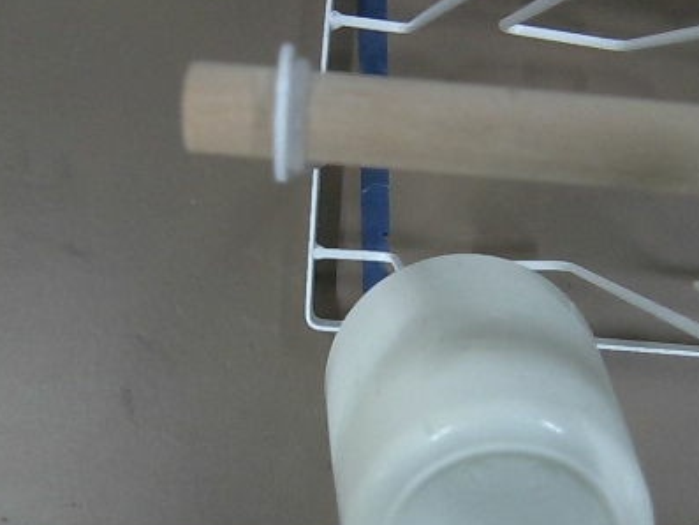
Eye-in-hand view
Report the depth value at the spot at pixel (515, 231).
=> 0.296 metres.
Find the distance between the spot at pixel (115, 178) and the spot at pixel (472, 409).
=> 0.195 metres.
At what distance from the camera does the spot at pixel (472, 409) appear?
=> 0.142 metres.
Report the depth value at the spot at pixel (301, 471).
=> 0.308 metres.
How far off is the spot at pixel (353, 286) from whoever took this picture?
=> 0.299 metres.
